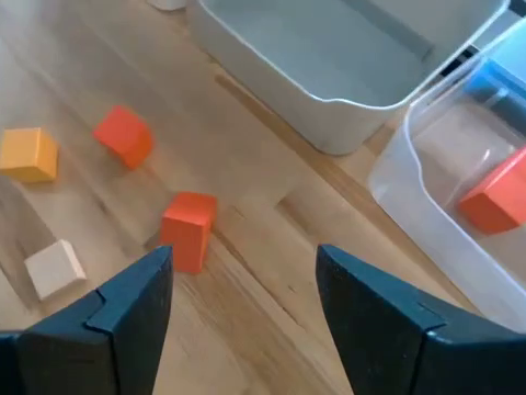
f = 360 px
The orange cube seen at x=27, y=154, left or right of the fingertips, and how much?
left 14.5 cm
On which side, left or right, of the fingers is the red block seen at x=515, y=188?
right
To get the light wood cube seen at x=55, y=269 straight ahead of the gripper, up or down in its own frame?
down
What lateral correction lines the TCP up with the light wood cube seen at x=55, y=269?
left 12.1 cm
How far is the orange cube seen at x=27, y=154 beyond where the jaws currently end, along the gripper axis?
15.1 cm
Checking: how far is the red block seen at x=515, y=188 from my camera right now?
22.6 cm
